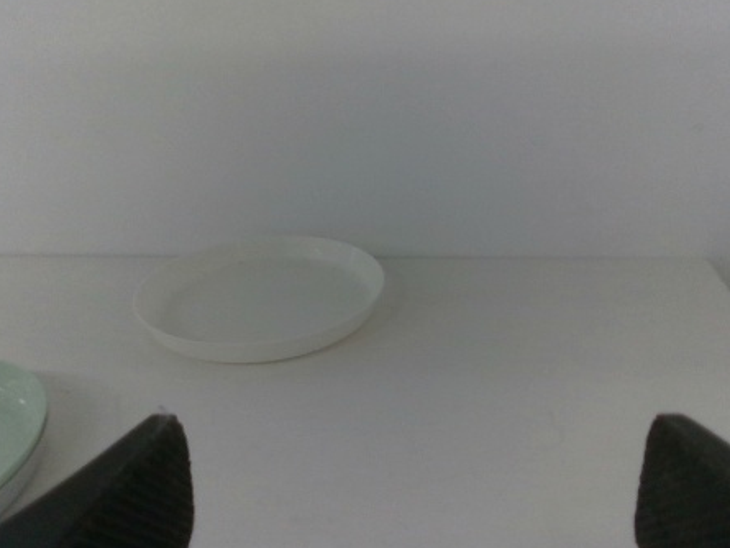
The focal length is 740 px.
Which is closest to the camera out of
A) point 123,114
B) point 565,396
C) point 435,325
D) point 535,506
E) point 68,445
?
point 535,506

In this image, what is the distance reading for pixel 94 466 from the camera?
9.8 centimetres

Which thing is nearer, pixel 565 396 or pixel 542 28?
pixel 565 396

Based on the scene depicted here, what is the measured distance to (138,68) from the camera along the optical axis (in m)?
0.597

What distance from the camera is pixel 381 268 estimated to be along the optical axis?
57.3 cm

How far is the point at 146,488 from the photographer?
10.0 cm

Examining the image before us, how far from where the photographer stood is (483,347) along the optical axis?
1.664 ft

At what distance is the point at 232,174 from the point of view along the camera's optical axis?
0.629 m

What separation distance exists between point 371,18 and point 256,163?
0.150 m

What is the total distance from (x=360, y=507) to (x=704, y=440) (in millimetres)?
283

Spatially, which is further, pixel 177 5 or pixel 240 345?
pixel 177 5

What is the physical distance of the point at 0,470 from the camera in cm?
39.6

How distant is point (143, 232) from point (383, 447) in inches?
13.71

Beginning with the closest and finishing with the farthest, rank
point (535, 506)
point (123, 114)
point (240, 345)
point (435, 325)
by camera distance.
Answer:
point (535, 506)
point (240, 345)
point (435, 325)
point (123, 114)

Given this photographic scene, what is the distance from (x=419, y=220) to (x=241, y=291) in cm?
16.2

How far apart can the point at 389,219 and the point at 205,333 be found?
192mm

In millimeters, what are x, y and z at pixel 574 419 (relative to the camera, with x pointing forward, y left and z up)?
(430, -122, -84)

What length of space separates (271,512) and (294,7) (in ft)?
1.247

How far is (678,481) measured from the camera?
0.105 metres

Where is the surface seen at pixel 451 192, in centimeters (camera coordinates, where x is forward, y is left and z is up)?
(62.0, -7.3, 6.8)

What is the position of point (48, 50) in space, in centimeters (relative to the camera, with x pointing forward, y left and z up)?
(59.7, 25.3, 17.9)

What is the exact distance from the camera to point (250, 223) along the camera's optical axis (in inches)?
25.46
